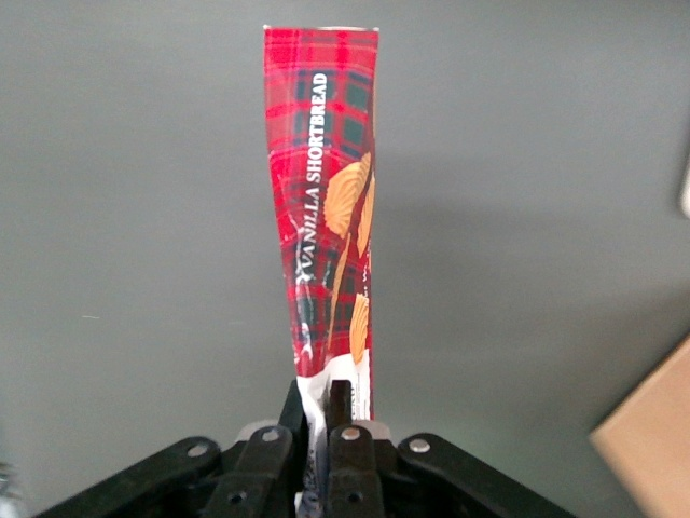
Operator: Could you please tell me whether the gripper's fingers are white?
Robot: No, they are black.
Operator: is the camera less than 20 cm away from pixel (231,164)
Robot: No
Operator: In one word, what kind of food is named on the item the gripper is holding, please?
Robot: Shortbread
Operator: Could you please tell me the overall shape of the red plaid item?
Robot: Long, narrow and upright
